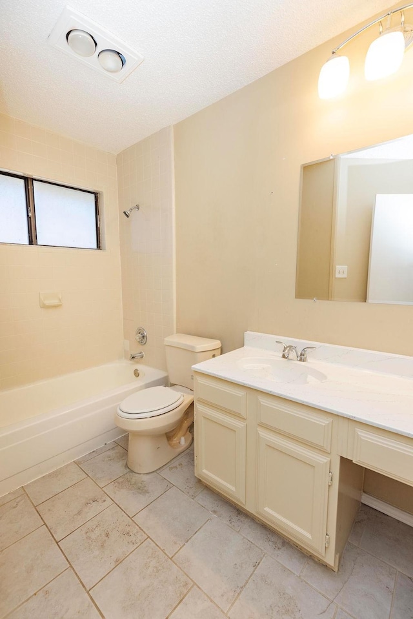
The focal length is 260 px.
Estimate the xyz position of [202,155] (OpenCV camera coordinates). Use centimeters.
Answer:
(-3, -113, 193)

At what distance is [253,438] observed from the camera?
1222mm

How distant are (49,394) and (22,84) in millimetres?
2227

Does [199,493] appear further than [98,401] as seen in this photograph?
No

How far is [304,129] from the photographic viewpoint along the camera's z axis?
145 cm

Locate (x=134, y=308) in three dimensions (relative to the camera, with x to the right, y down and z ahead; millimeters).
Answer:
(-722, -13, 2652)

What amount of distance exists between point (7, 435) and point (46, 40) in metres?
2.13

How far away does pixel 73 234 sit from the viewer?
2473 millimetres

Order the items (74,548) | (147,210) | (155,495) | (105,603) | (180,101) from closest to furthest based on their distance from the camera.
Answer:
(105,603)
(74,548)
(155,495)
(180,101)
(147,210)

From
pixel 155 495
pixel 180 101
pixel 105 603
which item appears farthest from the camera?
pixel 180 101

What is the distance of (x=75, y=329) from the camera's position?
97.8 inches

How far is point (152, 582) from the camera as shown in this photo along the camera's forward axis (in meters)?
1.07

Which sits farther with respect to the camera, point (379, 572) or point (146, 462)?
point (146, 462)

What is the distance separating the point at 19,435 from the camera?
5.20 feet

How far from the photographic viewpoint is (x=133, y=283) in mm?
2627

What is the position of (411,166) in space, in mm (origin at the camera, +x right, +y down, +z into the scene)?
(901, -627, 1163)

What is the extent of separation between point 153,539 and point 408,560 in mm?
1131

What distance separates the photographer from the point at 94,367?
2.62 metres

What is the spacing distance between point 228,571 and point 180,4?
2453mm

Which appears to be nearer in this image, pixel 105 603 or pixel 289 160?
pixel 105 603

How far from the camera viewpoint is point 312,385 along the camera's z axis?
116cm

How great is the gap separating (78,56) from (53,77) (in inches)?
10.7

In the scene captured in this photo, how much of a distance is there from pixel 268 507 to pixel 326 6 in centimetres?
224
